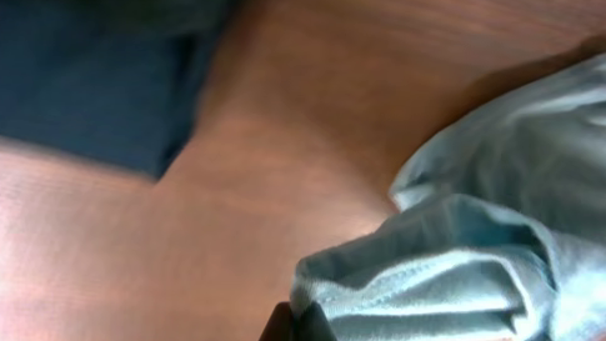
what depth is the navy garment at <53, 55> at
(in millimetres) 127 mm, roughly.
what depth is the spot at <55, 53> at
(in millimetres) 126 mm, roughly.
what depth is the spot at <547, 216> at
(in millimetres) 215 mm, roughly.
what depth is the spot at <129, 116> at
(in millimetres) 149 mm, roughly.
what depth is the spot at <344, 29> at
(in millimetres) 187 mm, roughly.
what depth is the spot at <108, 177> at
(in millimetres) 202 mm, roughly.
